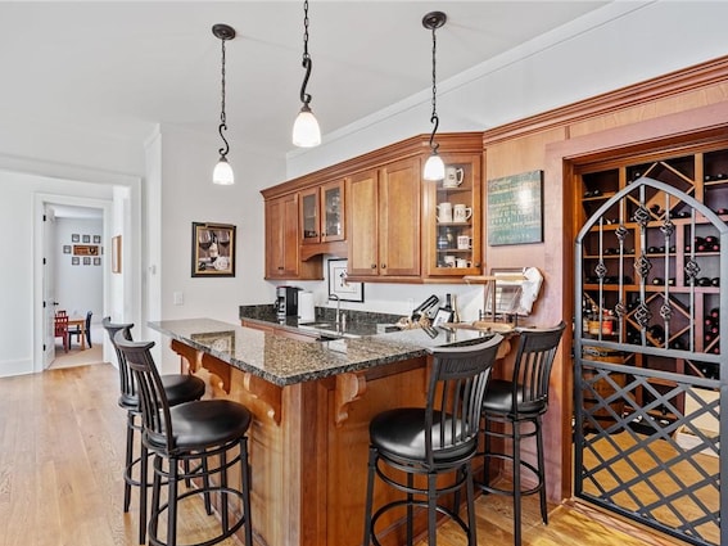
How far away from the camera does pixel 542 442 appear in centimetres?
246

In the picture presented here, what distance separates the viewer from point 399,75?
3.13 meters

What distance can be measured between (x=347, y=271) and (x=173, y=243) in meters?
1.83

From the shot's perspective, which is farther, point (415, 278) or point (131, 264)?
point (131, 264)

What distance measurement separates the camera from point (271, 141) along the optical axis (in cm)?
454

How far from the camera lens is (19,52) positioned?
2.69 m

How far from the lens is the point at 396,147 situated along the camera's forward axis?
10.4ft

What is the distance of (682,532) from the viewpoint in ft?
7.05

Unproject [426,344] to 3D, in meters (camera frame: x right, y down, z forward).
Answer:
(0.29, 0.33, 1.87)

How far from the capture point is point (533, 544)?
2131 mm

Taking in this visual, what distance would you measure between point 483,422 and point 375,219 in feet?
5.68

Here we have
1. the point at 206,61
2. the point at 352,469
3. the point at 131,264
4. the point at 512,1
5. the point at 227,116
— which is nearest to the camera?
the point at 352,469

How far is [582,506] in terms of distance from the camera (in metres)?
2.45

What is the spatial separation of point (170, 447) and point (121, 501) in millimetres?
1223

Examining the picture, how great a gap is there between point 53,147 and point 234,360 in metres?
3.79

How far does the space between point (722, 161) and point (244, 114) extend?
154 inches

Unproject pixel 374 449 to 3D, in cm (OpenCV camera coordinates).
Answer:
(4, 74, 170)

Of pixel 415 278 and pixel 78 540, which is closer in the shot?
pixel 78 540

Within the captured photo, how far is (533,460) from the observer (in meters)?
2.66

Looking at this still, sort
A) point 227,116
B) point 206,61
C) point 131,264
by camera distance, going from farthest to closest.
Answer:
1. point 131,264
2. point 227,116
3. point 206,61

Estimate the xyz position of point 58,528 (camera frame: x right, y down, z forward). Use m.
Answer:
(-1.66, 1.39, 2.14)

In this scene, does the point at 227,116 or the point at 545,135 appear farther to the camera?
the point at 227,116

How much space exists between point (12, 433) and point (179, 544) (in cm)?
246
